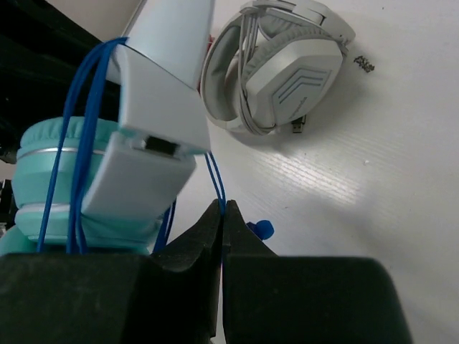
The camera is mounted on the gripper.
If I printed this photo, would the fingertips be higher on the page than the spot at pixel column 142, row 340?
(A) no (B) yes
(B) yes
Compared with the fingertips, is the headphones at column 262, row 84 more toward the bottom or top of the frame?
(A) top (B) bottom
(A) top
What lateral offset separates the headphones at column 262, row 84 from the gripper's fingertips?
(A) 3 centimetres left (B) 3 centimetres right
(B) 3 centimetres right
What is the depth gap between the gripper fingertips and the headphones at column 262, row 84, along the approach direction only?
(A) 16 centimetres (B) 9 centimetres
(A) 16 centimetres
